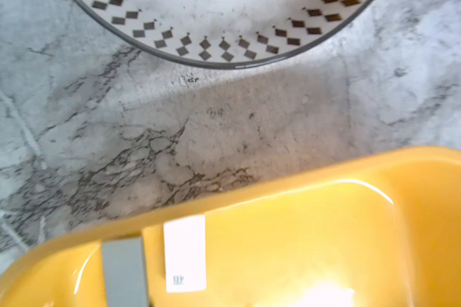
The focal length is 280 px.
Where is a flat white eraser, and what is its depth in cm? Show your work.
Position in the image: (184, 251)
Endpoints: (164, 254), (205, 253)
Apparent size = √((205 − 164)² + (254 − 253)²) = 41 px
Real size ≈ 2.4 cm
Distance from the camera = focal length × real size ÷ apparent size = 280 × 2.4 ÷ 41 = 16.4 cm
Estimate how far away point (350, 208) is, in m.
0.177
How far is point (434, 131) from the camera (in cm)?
17.7
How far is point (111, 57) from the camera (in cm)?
17.2
